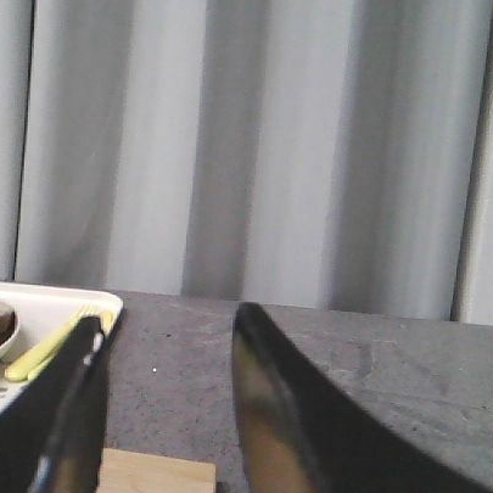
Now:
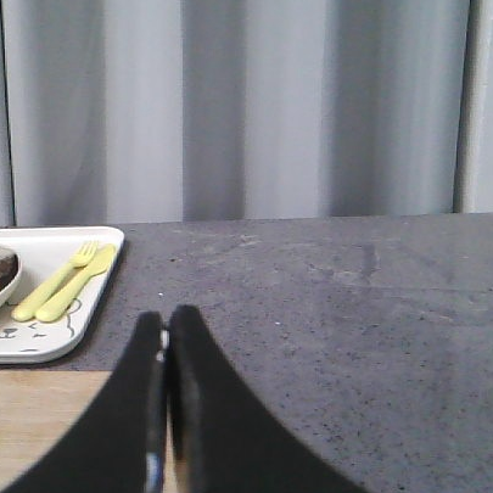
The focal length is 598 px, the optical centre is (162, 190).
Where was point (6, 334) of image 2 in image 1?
out of view
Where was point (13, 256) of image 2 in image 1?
[12, 313]
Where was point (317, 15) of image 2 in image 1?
[334, 114]
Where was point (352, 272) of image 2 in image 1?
[347, 370]
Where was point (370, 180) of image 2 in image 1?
[371, 278]
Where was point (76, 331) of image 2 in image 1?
hidden
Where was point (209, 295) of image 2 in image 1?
[203, 377]
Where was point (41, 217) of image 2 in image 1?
[42, 274]
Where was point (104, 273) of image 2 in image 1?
hidden
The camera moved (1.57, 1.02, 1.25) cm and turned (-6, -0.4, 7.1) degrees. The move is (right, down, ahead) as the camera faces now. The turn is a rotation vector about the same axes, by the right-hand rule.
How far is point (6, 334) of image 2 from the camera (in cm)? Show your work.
In image 1: out of view, so can't triangulate
Depth ≈ 51.8 cm
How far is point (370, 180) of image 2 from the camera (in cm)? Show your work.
In image 1: (371, 278)
Lens distortion: small
Without the rotation = (371, 278) rotated by (6, 0.4, -7.1) degrees = (379, 189)
Shift in x = 379 - 370 = 9 px, too small to triangulate
Depth ≈ 75.6 cm
